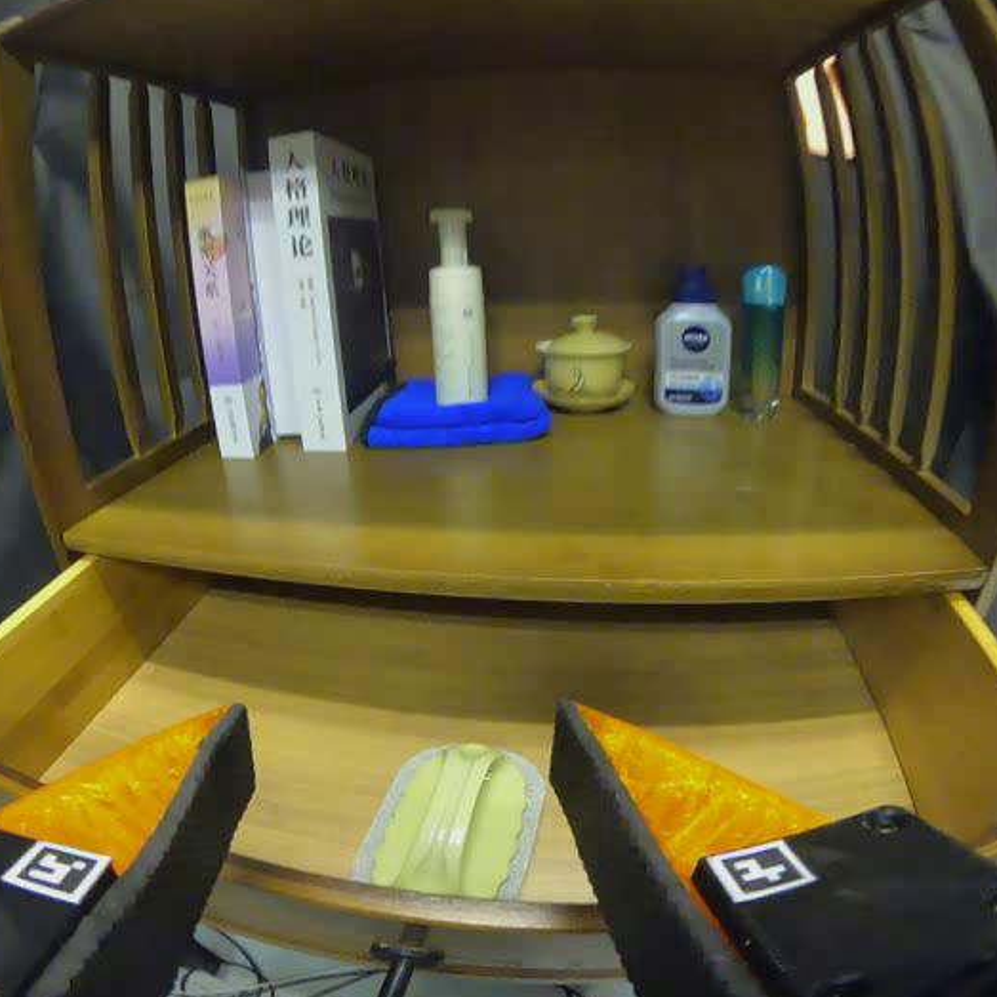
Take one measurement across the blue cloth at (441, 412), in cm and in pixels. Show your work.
Real size ≈ 12.3 cm
Edge pixels: (376, 417), (546, 406)
Apparent size = √((546 − 376)² + (417 − 406)²) = 170 px
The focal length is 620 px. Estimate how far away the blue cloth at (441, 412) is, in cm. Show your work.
Depth = focal length × real size / apparent size = 620 × 12.3 / 170 = 44.9 cm
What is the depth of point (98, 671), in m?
0.34
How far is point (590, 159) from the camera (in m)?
0.48
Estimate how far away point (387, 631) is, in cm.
41.6
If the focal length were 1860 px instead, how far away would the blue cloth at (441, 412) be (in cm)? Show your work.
Depth = focal length × real size / apparent size = 1860 × 12.3 / 170 = 134.6 cm
